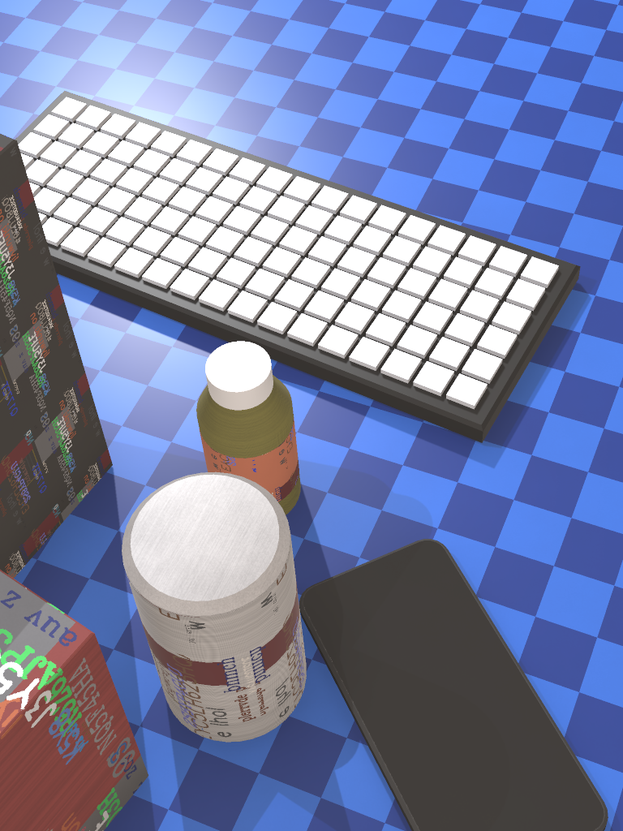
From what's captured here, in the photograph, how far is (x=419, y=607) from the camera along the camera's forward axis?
0.614m

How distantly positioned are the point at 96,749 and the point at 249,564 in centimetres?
10.0

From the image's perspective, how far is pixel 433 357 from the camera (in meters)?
0.695

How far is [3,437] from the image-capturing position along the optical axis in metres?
0.586

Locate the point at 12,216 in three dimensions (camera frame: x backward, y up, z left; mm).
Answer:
(-528, 80, 120)

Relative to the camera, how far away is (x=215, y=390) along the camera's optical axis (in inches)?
23.22

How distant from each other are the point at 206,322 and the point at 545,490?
0.208 m

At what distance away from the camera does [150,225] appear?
772 mm

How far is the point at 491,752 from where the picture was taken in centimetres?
56.9

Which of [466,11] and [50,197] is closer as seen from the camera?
[50,197]

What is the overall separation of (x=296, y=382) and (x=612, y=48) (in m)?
0.347

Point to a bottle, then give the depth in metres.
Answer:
[249,421], 0.598 metres

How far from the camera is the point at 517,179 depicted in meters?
0.800

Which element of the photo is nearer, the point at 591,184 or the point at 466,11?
the point at 591,184

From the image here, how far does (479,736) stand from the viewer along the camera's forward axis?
0.573 metres

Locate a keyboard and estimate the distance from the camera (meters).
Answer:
[292, 263], 0.743 meters

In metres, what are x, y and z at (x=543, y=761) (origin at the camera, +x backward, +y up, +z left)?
(-0.565, -0.149, -0.100)

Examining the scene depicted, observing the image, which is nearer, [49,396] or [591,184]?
[49,396]

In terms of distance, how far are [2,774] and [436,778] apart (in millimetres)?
192
